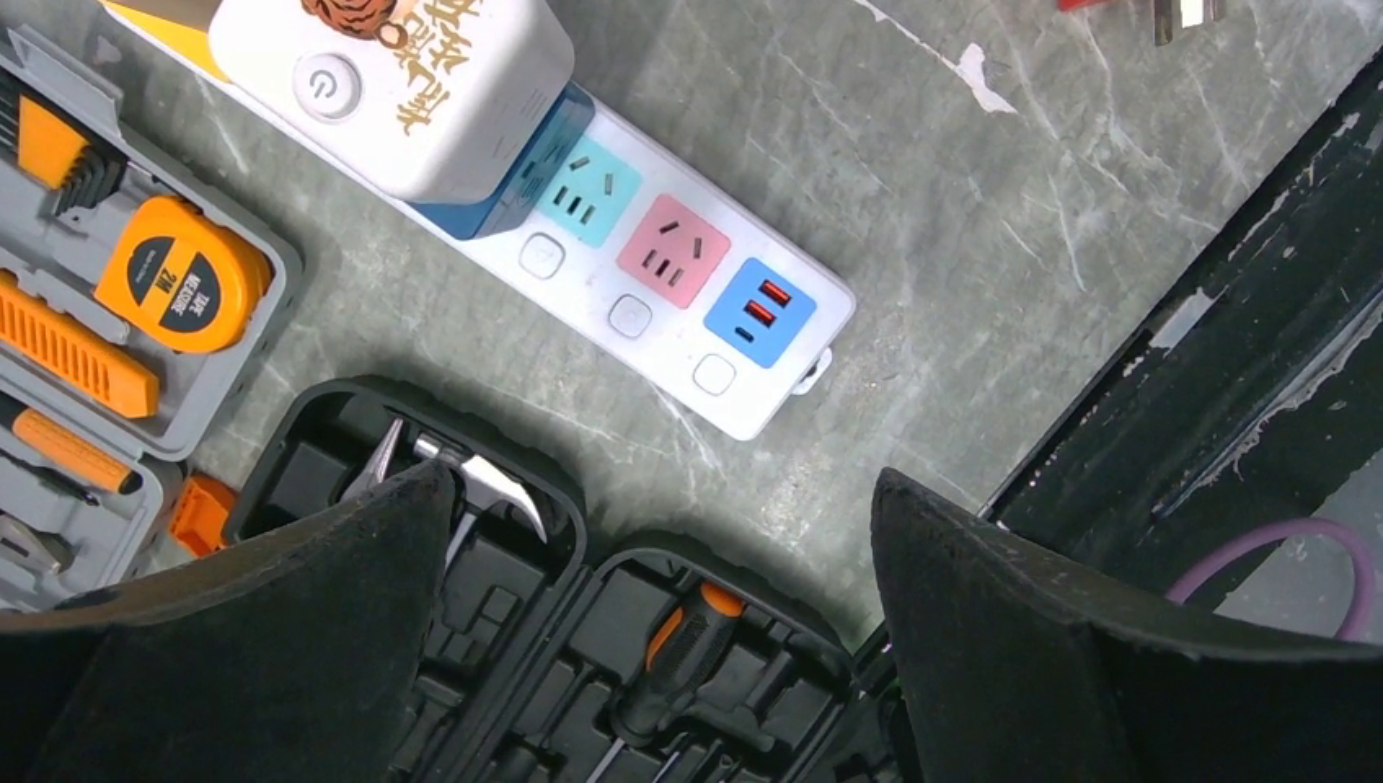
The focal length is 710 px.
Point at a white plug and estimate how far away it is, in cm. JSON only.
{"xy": [424, 113], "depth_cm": 15.2}
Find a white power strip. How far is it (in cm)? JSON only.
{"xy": [641, 256], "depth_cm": 27.7}
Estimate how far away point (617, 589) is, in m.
0.342
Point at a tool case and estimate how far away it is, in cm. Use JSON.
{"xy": [59, 221], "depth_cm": 30.0}
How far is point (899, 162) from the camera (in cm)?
29.1
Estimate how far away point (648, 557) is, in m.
0.344
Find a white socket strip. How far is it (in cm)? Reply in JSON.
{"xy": [568, 276], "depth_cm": 28.1}
